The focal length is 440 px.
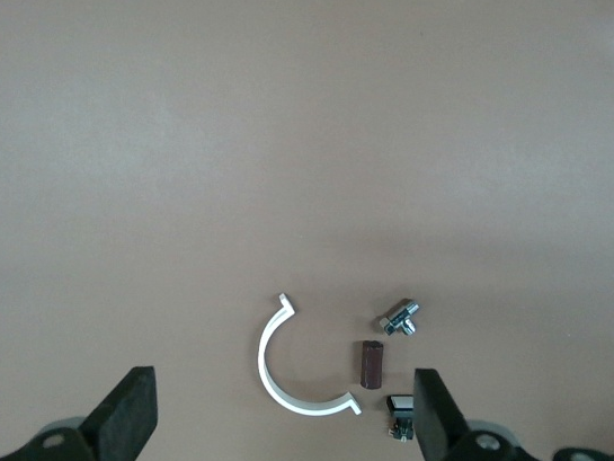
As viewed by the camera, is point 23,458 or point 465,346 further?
point 465,346

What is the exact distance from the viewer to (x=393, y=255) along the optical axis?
608 mm

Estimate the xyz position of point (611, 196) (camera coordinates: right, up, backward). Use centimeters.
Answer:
(44.3, 4.9, -62.5)

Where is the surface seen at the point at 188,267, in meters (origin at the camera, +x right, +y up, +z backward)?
(-0.159, -0.050, -0.588)

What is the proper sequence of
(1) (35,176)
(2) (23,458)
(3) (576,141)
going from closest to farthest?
(2) (23,458) → (1) (35,176) → (3) (576,141)

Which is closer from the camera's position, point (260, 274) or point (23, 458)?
point (23, 458)

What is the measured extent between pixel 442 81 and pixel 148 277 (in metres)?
0.477

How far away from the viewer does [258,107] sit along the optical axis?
57.3 cm

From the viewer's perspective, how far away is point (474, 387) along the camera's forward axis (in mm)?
638

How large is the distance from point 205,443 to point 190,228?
30.5 centimetres

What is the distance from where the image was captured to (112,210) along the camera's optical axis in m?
0.572

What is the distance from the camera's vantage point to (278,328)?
606 mm

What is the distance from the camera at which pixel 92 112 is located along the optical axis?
557 mm

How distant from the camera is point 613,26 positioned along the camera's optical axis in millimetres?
599

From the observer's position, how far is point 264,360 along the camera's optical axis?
23.90 inches

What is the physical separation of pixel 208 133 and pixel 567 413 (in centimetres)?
66.8

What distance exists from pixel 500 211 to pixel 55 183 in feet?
1.976

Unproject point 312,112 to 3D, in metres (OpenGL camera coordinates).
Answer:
(0.008, 0.157, -0.579)

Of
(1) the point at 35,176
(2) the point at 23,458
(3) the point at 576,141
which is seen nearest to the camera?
(2) the point at 23,458

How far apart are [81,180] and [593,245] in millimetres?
720

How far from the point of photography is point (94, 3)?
0.543 meters

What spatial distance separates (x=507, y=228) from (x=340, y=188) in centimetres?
24.7
